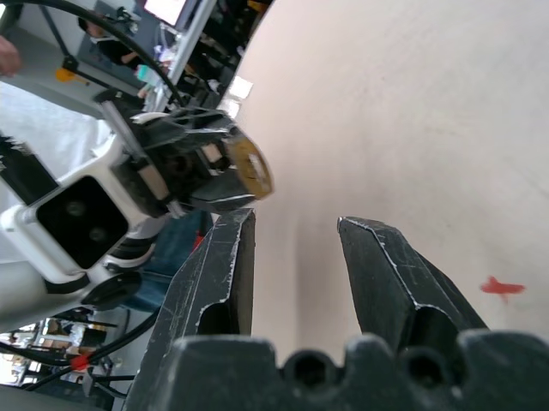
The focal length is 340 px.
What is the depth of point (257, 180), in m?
0.147
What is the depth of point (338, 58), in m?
0.315
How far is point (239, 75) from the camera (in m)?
0.573
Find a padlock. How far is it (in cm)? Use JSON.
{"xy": [250, 167], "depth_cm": 14.3}
